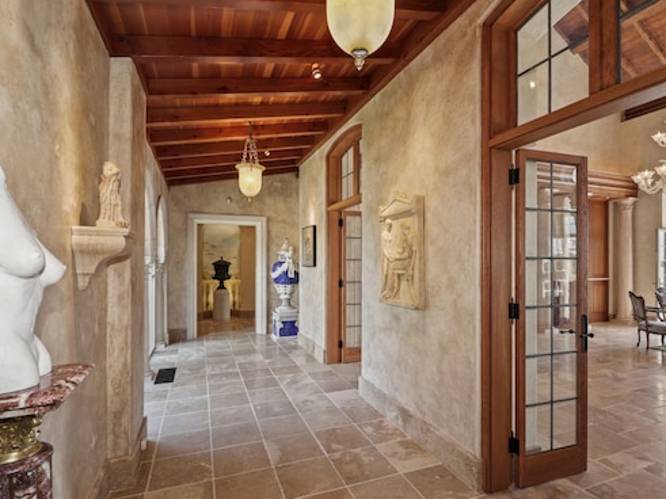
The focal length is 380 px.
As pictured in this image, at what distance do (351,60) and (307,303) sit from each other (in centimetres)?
408

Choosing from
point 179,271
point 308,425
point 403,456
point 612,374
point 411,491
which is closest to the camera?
point 411,491

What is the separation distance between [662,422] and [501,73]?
3.46m

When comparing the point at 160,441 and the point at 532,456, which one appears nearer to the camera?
the point at 532,456

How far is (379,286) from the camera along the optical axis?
3784 mm

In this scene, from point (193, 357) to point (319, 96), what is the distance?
4.27 m

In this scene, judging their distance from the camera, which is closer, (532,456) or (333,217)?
(532,456)

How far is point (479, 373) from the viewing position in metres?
2.36

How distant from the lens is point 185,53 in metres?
2.87

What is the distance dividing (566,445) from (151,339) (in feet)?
18.4

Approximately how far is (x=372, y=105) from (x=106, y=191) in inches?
109

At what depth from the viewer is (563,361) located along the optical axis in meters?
2.51

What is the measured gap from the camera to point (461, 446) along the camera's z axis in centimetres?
249

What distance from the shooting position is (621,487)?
2328mm

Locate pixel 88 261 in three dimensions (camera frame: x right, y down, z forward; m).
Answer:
(-1.26, 0.06, 1.99)

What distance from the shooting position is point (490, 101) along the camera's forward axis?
93.9 inches

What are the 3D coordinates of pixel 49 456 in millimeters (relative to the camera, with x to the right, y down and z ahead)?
(-767, 563, 1025)

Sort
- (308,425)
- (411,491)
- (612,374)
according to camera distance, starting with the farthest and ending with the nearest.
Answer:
(612,374)
(308,425)
(411,491)

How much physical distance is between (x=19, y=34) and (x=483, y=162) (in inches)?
91.4

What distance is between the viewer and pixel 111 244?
1.99 meters

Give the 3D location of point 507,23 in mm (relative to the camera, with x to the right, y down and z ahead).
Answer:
(1109, -1421, 2384)

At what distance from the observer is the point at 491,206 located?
235 centimetres

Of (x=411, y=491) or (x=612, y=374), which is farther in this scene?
(x=612, y=374)
